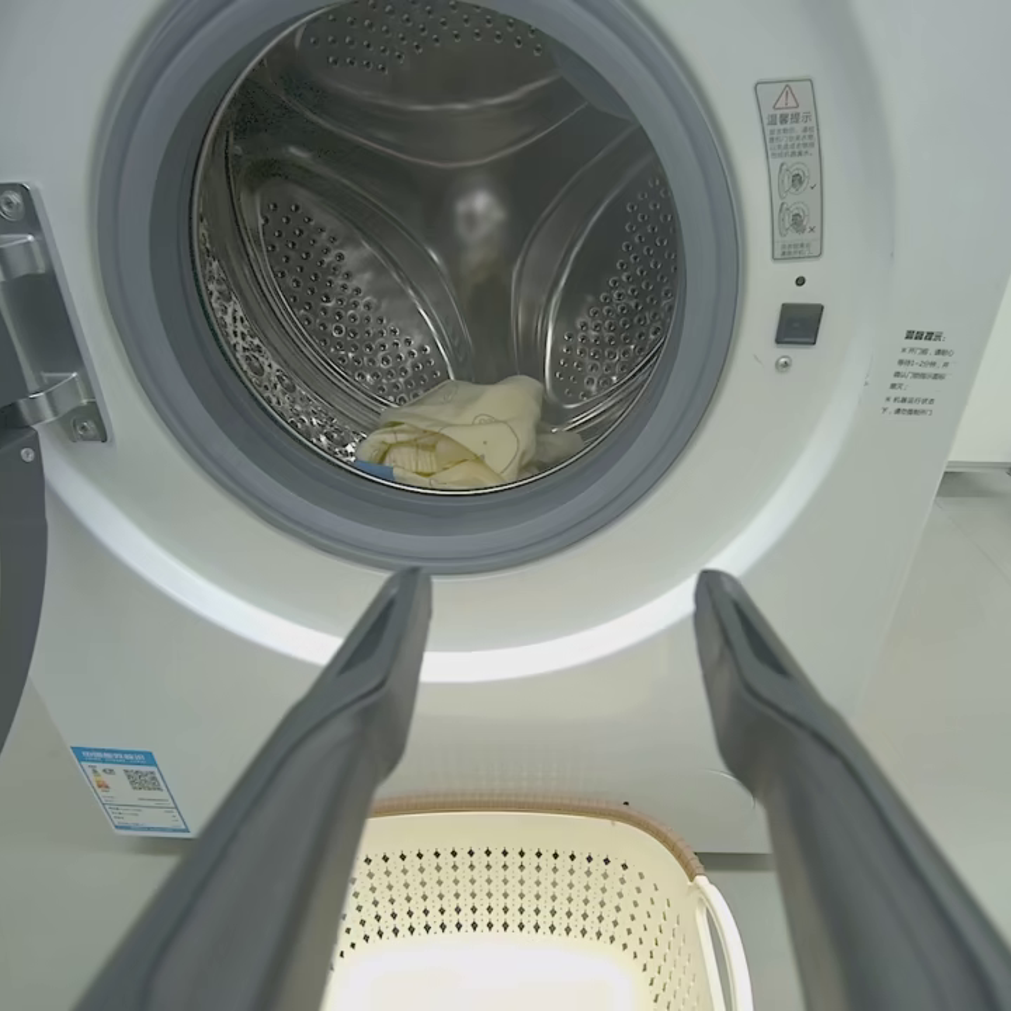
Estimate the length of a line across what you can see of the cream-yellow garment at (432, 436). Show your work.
Physical size ≈ 15.1 cm
Edge pixels: (361, 442), (545, 428)
Size in the image = sqrt((545 - 361)^2 + (442 - 428)^2) = 185 px
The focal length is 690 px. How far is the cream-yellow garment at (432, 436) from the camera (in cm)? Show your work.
Distance = focal length * physical size / size in the image = 690 * 15.1 / 185 = 56.3 cm
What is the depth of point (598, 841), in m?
0.487
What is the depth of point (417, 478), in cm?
53.3
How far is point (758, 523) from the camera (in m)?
0.420
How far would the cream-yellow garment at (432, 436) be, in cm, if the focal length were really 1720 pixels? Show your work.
Distance = focal length * physical size / size in the image = 1720 * 15.1 / 185 = 140.4 cm
